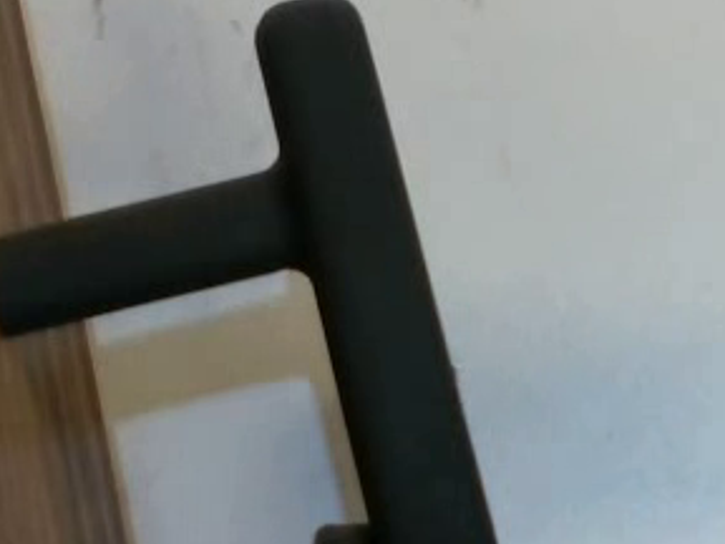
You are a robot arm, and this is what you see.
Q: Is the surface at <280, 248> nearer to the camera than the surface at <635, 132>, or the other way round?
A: the surface at <280, 248>
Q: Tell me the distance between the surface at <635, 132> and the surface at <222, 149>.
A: 7.3 cm
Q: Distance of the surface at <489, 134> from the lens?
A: 26.7 cm
